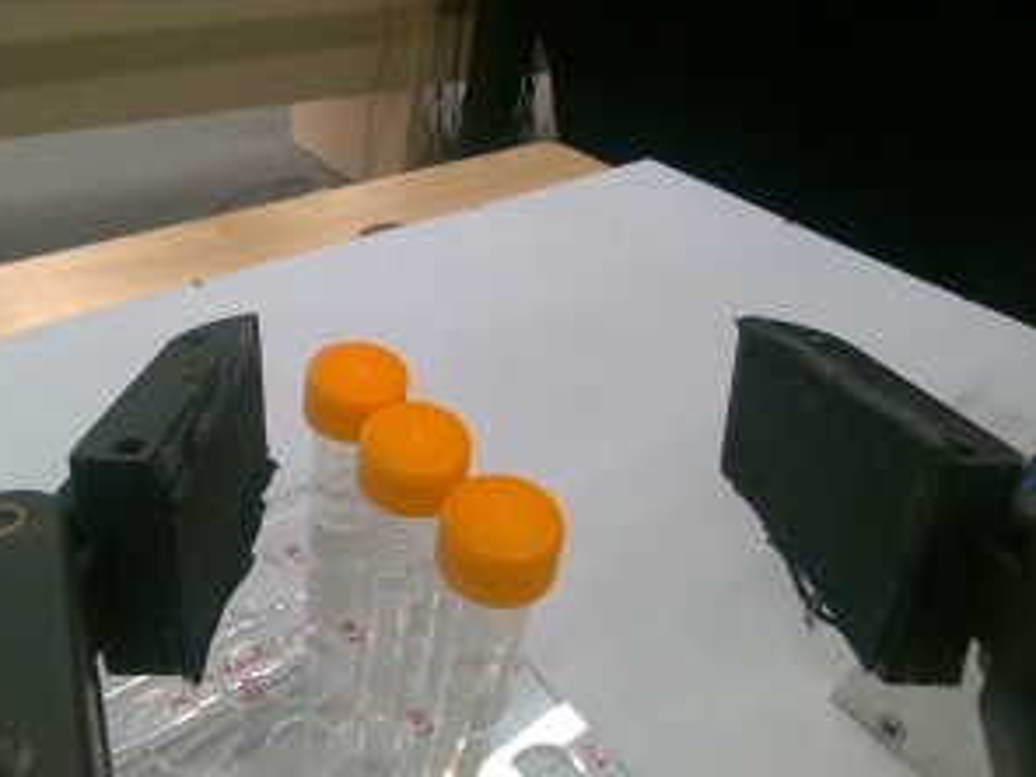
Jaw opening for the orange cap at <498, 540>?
That'd be about 2.0 centimetres.
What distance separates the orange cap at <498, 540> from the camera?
It's about 12.2 centimetres away.
